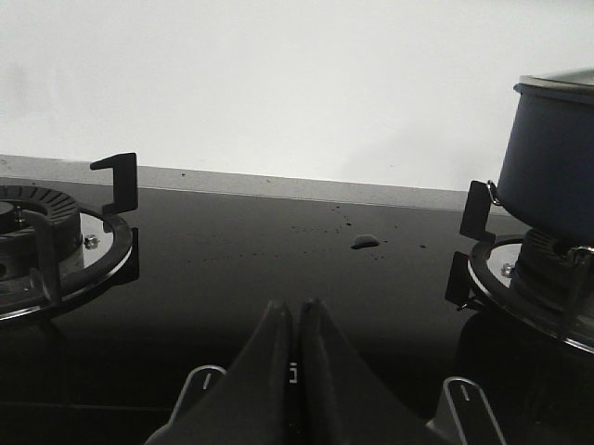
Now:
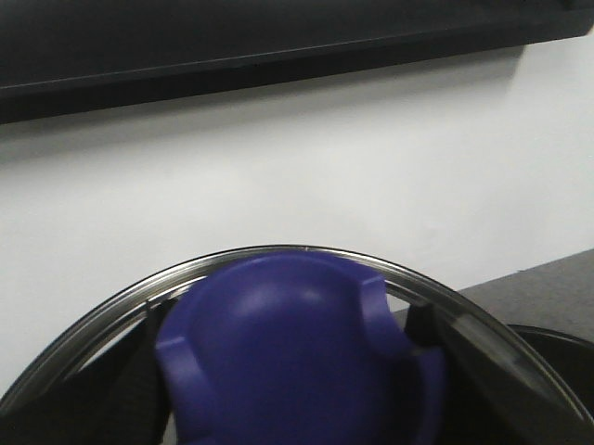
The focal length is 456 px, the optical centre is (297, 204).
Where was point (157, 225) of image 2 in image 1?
[338, 24]
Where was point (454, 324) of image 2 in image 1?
on the gripper
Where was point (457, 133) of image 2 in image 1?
out of view
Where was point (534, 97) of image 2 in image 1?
out of view
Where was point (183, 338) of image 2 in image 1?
moved
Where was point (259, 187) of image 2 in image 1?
[422, 18]
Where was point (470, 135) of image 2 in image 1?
out of view
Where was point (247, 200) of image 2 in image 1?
[410, 27]
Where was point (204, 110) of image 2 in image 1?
out of view
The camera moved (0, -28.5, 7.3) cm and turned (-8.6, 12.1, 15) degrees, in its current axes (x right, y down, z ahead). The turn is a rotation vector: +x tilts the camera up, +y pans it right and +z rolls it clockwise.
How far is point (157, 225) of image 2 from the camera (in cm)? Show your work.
Match in image 1: (338, 24)
Lens distortion: small
Without the rotation = (338, 24) rotated by (8.6, -12.1, -15) degrees = (179, -56)
Disparity in y = -56 - 225 = -281 px
Pixels from centre = -56 - 204 = -260 px
Depth = (focal length * move down - pixels from centre * move ahead) / disparity = (456 * (-28.5) - (-260) * 7.3) / (-281) = (-12996 - (-1898)) / (-281) = -11098 / (-281) = 39.5 cm
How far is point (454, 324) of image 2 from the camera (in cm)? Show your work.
Match in image 1: it moves with the camera, so can't triangulate
Estimated depth: about 10.2 cm
